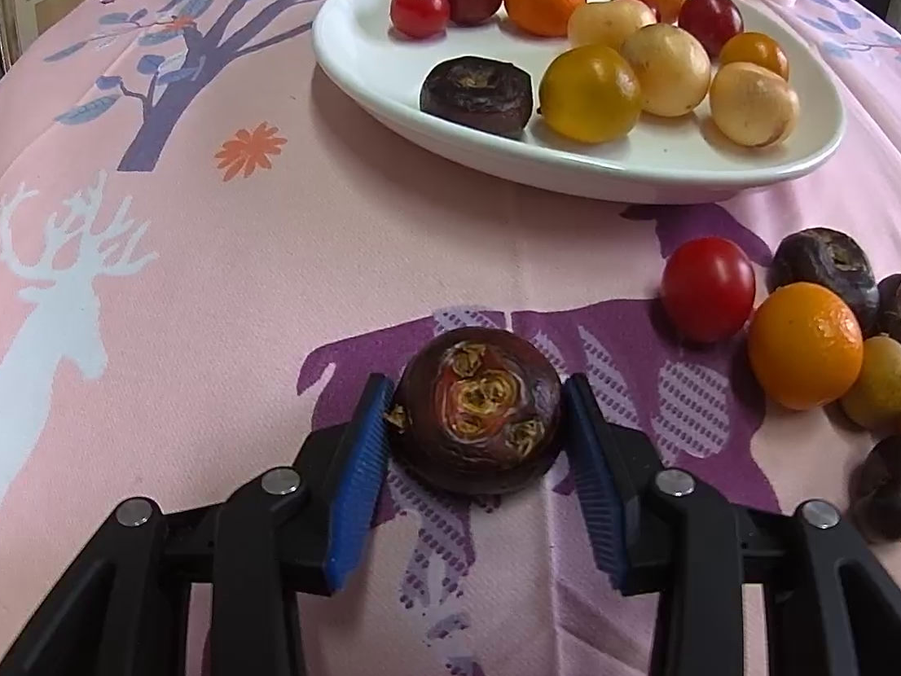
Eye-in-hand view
the white plate z distance from camera - 0.135 m
the dark fruit located at (476, 406) width across - 0.039 m
the dark fruit located at (476, 406) range from camera - 0.107 m
